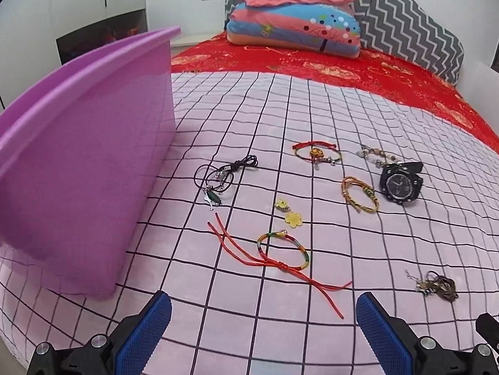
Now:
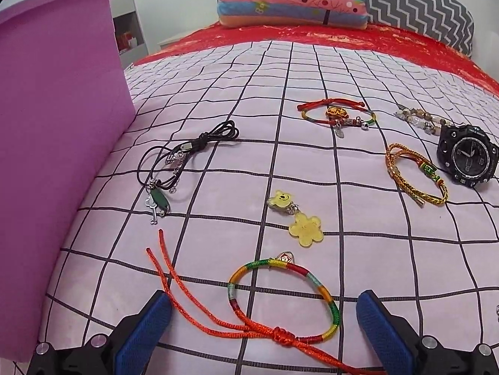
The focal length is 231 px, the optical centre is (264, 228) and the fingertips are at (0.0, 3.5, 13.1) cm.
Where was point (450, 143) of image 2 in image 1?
[386, 176]
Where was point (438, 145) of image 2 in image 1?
[381, 176]
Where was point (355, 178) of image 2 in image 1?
[321, 195]
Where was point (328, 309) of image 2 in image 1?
[304, 255]
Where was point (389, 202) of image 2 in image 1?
[340, 209]
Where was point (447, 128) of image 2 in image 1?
[386, 166]
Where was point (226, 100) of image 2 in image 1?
[246, 134]
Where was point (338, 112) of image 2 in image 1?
[317, 153]
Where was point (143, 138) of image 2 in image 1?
[190, 154]
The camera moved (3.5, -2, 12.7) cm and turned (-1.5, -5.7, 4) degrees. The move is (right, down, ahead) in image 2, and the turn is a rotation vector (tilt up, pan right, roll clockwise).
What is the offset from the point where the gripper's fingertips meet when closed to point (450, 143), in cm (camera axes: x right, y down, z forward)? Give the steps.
Same point in image 1: (386, 176)
Lens distortion: too large to triangulate
Depth ~ 13.9 cm
Right of the camera ~ 15.8 cm
Down from the camera ~ -7.3 cm
Offset = (right, down, depth) - fingertips = (15.8, -7.3, 13.9) - (0.0, 3.5, 13.1) = (15.8, -10.8, 0.8) cm
Between the fingers? no
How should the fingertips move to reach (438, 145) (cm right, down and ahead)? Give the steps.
Same point in image 1: (381, 176)
Lens distortion: too large to triangulate
Depth ~ 15.8 cm
Right of the camera ~ 16.1 cm
Down from the camera ~ -7.6 cm
Offset = (right, down, depth) - fingertips = (16.1, -7.6, 15.8) - (0.0, 3.5, 13.1) = (16.1, -11.1, 2.7) cm
Between the fingers? no
